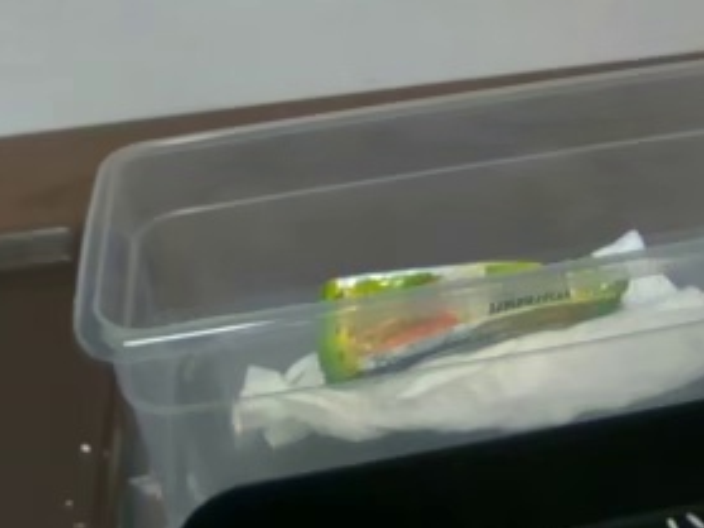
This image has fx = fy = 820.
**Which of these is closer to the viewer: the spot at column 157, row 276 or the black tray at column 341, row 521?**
the black tray at column 341, row 521

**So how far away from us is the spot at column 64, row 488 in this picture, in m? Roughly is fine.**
about 0.32 m

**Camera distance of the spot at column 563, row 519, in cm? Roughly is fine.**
about 29 cm

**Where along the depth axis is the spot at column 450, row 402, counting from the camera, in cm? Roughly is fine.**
about 28 cm

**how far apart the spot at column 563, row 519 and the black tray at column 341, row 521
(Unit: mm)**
about 78 mm

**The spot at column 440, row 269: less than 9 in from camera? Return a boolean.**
false

